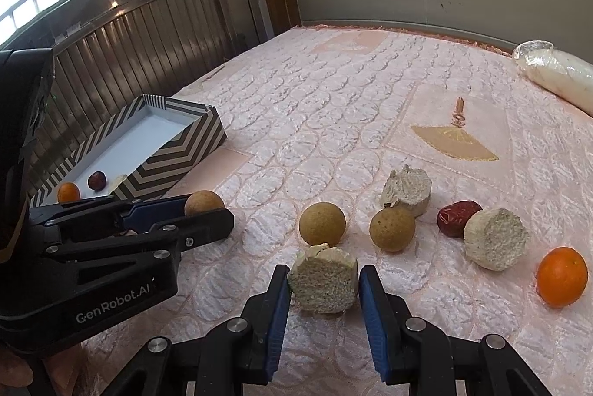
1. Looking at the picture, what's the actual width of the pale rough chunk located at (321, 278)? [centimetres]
3.0 centimetres
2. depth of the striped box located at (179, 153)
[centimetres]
19.7 centimetres
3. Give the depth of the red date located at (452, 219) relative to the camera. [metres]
0.132 metres
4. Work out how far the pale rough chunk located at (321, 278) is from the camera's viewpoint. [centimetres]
10.9 centimetres
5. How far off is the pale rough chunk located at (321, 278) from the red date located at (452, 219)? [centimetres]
7.7 centimetres
